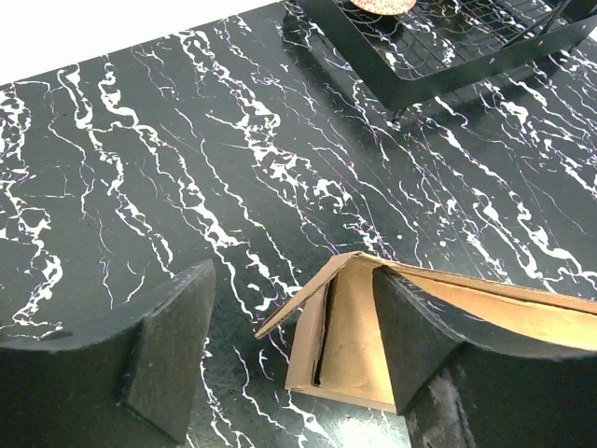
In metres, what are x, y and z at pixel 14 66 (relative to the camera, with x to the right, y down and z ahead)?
(-0.349, -0.196, 0.441)

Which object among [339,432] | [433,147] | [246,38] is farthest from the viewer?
[246,38]

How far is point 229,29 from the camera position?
20.53 inches

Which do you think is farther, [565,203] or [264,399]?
[565,203]

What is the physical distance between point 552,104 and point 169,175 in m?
0.540

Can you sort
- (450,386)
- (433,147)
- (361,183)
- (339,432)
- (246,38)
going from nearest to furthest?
(450,386), (339,432), (361,183), (433,147), (246,38)

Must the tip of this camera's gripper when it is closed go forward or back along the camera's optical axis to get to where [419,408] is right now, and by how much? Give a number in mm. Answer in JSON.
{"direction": "back", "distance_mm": 58}

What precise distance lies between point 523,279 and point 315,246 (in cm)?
22.8

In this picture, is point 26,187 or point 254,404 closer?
point 254,404

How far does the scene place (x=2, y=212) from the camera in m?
0.361

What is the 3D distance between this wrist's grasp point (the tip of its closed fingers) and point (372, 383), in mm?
58

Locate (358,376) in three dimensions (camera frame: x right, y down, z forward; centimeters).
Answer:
(2.5, 6.4, 15.6)

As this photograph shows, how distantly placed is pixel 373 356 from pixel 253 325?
19.7cm

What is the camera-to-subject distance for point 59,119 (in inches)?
16.53

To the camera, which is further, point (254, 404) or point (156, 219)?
point (156, 219)

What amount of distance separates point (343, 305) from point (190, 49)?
0.461 metres

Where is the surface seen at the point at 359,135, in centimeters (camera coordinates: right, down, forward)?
(7.5, -11.5, 45.6)

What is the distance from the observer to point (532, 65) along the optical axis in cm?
55.8

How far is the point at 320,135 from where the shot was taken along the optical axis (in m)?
0.449

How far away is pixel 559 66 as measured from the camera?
56.4cm

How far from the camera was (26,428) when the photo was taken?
5.0cm

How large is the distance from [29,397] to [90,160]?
41.1cm

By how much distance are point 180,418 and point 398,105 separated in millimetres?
429

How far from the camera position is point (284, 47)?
0.517 metres

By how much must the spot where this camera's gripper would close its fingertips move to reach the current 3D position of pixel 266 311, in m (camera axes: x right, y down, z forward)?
(-0.030, 0.060, 0.195)

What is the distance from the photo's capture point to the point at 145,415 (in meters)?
0.080

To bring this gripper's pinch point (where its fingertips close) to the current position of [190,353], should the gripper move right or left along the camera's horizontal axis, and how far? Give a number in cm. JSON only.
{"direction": "left", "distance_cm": 3.2}
